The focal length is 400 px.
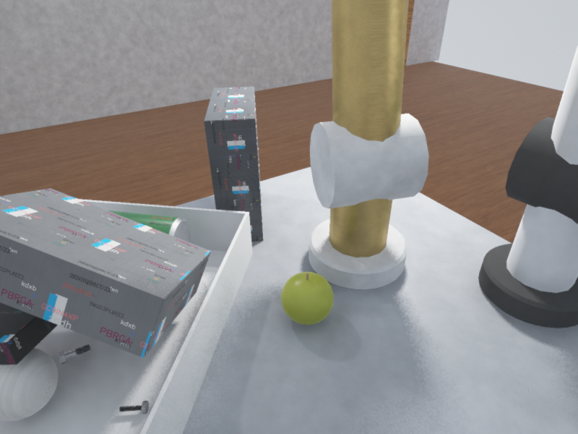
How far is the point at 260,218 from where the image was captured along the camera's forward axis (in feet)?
2.016

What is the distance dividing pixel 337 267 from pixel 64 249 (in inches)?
12.59

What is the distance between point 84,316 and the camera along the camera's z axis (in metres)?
0.341

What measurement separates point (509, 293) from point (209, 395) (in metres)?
0.369

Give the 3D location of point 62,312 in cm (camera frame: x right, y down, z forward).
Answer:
(-19.4, 8.2, 34.2)

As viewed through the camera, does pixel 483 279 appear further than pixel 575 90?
Yes

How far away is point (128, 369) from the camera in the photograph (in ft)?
1.443

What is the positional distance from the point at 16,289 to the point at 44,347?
163mm

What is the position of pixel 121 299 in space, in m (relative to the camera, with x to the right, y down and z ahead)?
(-0.141, 0.069, 0.337)

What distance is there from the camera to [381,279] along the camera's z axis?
1.748 ft

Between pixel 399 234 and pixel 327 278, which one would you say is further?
pixel 399 234

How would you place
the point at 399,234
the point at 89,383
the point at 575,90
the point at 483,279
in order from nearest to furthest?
the point at 575,90 → the point at 89,383 → the point at 483,279 → the point at 399,234

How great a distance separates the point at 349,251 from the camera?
0.544m

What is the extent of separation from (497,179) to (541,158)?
2357mm

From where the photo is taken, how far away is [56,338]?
478 millimetres

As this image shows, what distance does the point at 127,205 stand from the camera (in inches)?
23.48

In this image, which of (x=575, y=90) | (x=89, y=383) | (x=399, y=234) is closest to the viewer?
(x=575, y=90)

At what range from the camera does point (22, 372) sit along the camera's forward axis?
36.9cm

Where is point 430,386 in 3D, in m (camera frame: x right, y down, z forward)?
(0.148, 0.177, 0.419)

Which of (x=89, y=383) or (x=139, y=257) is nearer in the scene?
(x=139, y=257)

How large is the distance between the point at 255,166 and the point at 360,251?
18.9 centimetres

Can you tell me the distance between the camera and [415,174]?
47.4cm

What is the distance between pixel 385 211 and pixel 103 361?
378 mm
